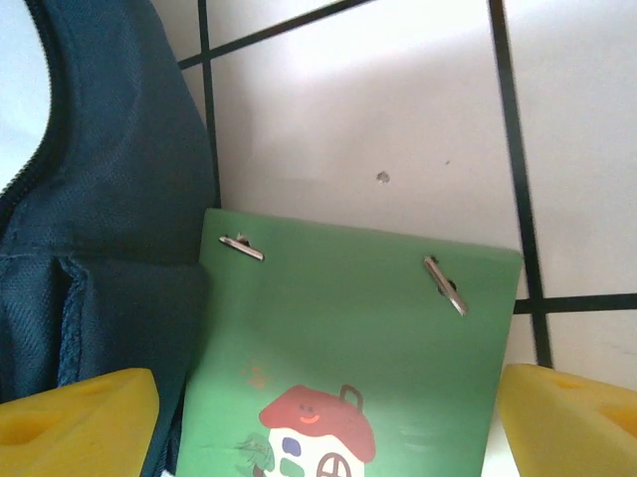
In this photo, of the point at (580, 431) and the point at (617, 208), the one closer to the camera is the point at (580, 431).
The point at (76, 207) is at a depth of 10 centimeters.
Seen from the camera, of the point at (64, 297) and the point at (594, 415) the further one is the point at (64, 297).
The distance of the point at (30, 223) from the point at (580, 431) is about 12 centimeters.
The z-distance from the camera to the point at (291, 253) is 11 centimeters.
